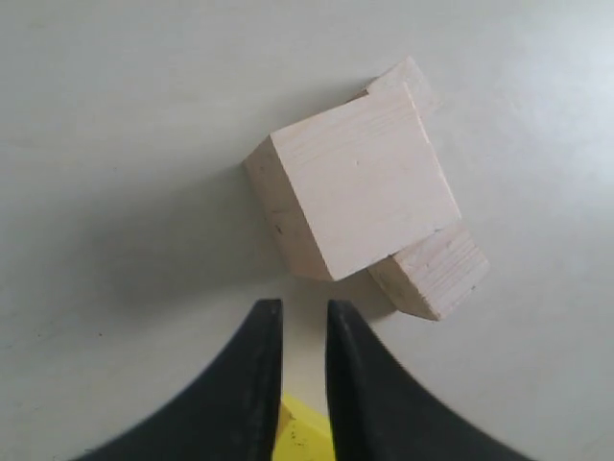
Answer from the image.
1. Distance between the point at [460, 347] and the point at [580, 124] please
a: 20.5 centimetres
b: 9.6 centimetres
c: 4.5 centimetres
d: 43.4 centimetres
a
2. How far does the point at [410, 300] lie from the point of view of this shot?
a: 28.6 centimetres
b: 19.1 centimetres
a
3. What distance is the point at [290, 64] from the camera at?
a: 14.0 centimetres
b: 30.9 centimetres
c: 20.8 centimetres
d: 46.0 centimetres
b
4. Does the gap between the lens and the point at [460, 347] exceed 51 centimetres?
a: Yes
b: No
b
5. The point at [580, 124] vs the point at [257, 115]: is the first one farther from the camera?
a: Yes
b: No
a
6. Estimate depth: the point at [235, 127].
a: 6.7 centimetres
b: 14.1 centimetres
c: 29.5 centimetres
c
